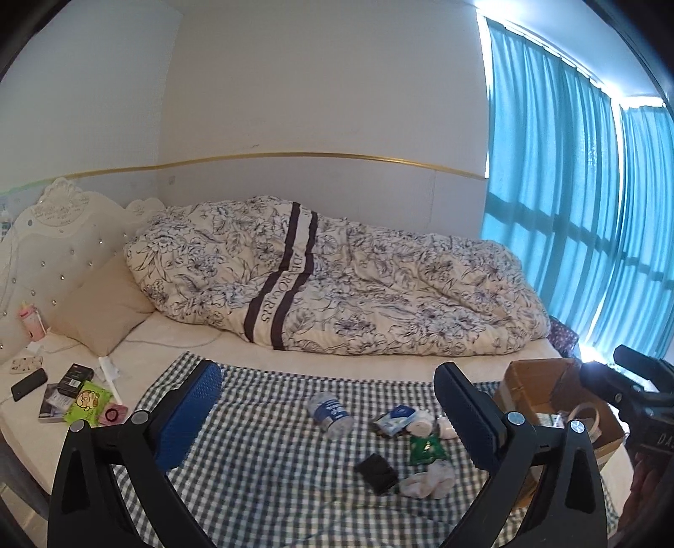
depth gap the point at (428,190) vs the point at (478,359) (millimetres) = 603
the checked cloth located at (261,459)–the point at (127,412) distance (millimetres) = 332
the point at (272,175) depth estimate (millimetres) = 1326
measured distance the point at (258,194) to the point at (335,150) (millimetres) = 496
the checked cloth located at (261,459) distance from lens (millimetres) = 390
